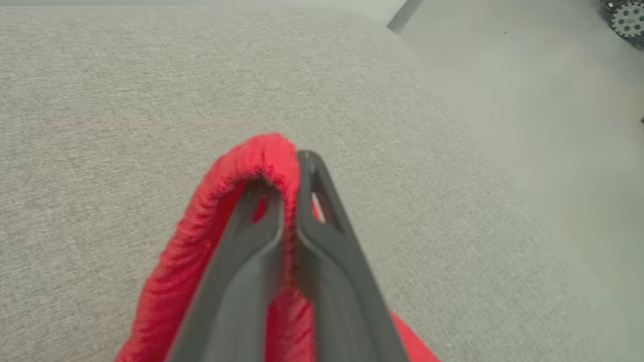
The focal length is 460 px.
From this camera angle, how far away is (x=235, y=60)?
353mm

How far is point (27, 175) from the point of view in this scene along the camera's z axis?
0.707 feet

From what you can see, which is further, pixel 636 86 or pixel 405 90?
pixel 636 86

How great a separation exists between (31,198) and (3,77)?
86 mm

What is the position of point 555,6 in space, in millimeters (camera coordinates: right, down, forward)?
(1216, -912, 2420)

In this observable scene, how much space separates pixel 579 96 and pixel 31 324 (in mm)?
2056

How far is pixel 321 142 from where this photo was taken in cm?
34.5

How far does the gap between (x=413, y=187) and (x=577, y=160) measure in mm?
1383

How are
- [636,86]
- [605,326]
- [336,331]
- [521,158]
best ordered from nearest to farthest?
[336,331] < [605,326] < [521,158] < [636,86]

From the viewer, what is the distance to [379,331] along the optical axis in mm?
67

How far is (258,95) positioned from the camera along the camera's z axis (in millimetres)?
341

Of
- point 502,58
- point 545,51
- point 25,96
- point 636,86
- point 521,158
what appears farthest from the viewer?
point 636,86

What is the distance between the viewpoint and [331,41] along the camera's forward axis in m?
0.45

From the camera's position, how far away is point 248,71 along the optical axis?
0.35 metres

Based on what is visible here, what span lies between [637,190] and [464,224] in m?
1.55

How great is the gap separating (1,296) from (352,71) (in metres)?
0.34

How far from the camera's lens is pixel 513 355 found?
13.47 inches

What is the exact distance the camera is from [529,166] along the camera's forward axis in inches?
53.91

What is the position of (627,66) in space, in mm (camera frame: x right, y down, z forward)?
(1555, -589, 2413)

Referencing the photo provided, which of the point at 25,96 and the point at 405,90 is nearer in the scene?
the point at 25,96

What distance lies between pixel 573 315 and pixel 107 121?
15.68 inches

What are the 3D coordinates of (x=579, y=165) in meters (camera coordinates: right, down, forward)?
(0.812, -0.052, 1.523)

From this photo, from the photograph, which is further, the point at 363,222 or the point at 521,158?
the point at 521,158
